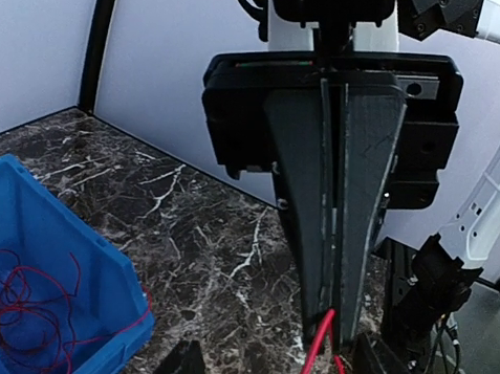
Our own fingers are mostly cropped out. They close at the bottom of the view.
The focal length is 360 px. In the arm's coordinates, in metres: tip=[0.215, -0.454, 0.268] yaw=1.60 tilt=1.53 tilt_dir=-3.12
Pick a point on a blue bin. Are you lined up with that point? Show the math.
Blue bin: pixel (1, 214)
Spot straight below the gripper: (279, 356)
Error right in the picture ≈ -0.263 m
Error up in the picture ≈ 0.213 m
Picture right, in the arm's axes = (cos(yaw), sin(yaw)) = (cos(1.60), sin(1.60)) = (-0.029, 1.000)
Picture up, in the arm's axes = (-sin(yaw), cos(yaw)) = (-1.000, -0.029)
Move = error right × picture right + error up × picture up = -0.263 × (-0.029, 1.000) + 0.213 × (-1.000, -0.029) = (-0.205, -0.269) m
Target = tip + move = (0.215, -0.454) + (-0.205, -0.269) = (0.010, -0.723) m
Distance to move = √((-0.205)² + (-0.269)²) = 0.338 m
Lined up (within 0.02 m)? 0.338 ≥ 0.02, so no
